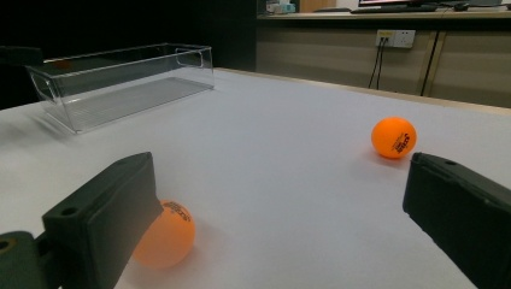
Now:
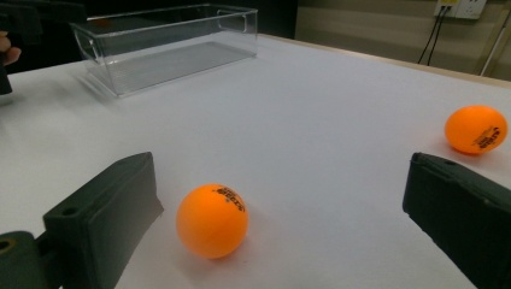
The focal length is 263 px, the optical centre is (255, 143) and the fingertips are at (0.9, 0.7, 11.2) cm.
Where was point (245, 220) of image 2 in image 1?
[191, 230]
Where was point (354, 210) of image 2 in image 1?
[296, 214]
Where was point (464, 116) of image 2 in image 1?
[383, 126]
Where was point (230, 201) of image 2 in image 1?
[175, 213]
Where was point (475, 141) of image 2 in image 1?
[393, 146]
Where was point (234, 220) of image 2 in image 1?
[179, 230]
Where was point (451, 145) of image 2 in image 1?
[377, 152]
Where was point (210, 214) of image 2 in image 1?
[156, 225]
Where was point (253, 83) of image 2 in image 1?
[210, 112]
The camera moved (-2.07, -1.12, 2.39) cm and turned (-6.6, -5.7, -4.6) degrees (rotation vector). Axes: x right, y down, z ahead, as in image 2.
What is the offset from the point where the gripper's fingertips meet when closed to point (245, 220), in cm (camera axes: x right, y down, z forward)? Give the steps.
In image 1: (191, 230)
Lens distortion: small
Corrected for the turn = (191, 230) rotated by (6.6, 5.7, 4.6) degrees = (214, 192)
Shift in x = 214 - 245 = -31 px
Pixels from centre = 214 - 255 = -41 px
Depth = (focal length · move right - pixels from centre · move ahead) / shift = (263 · (-2.07) - (-41) · 2.39) / (-31) = (-544.41 - (-97.99)) / (-31) = -446.42 / (-31) = 14.4 cm
Right of the camera = (x - centre x) · depth / focal length = (245 - 255) · 14.4 / 263 = -0.5 cm
Down from the camera = (y - centre y) · depth / focal length = (220 - 143) · 14.4 / 263 = 4.2 cm
Offset = (right, down, depth) - fingertips = (-0.5, 4.2, 14.4) - (0.9, 0.7, 11.2) = (-1.4, 3.5, 3.2) cm
Between the fingers? no
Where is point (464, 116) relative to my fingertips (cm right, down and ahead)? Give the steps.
In image 1: (383, 126)
Lens distortion: small
Corrected for the turn = (383, 126) rotated by (6.6, 5.7, 4.6) degrees = (421, 106)
Shift in x = 421 - 464 = -43 px
Pixels from centre = 421 - 255 = 166 px
Depth = (focal length · move right - pixels from centre · move ahead) / shift = (263 · (-2.07) - 166 · 2.39) / (-43) = (-544.41 - 396.74) / (-43) = -941.15 / (-43) = 21.9 cm
Right of the camera ≈ 17.7 cm
Down from the camera ≈ -2.3 cm
Offset = (right, down, depth) - fingertips = (17.7, -2.3, 21.9) - (0.9, 0.7, 11.2) = (16.8, -3.0, 10.7) cm
Between the fingers? no
